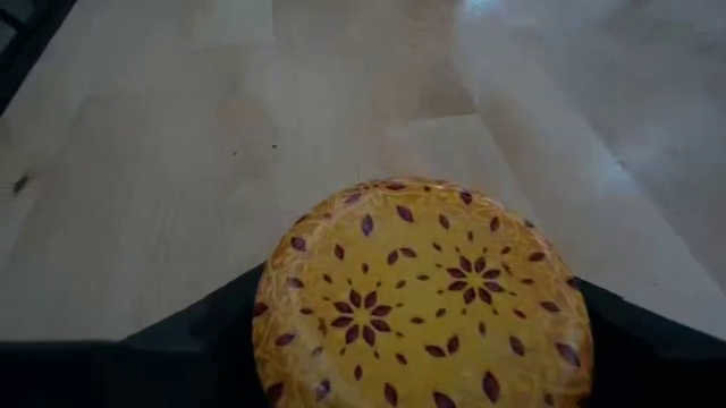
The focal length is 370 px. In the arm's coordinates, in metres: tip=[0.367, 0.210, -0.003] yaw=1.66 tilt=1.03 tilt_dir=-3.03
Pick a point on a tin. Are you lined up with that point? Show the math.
Tin: pixel (420, 296)
Where the gripper would land if lowered straight down: (399, 268)
Gap right in the picture ≈ 0.001 m
Gap up in the picture ≈ -0.024 m
Picture right, in the arm's axes = (cos(yaw), sin(yaw)) = (cos(1.66), sin(1.66)) = (-0.089, 0.996)
Picture up, in the arm's axes = (-sin(yaw), cos(yaw)) = (-0.996, -0.089)
Move = gap right × picture right + gap up × picture up = 0.001 × (-0.089, 0.996) + (-0.024) × (-0.996, -0.089) = (0.024, 0.003) m
Goal = tip + move = (0.367, 0.210) + (0.024, 0.003) = (0.391, 0.213) m
Distance to move = √(0.024² + 0.003²) = 0.024 m
Lined up (within 0.02 m)? 0.024 ≥ 0.02, so no
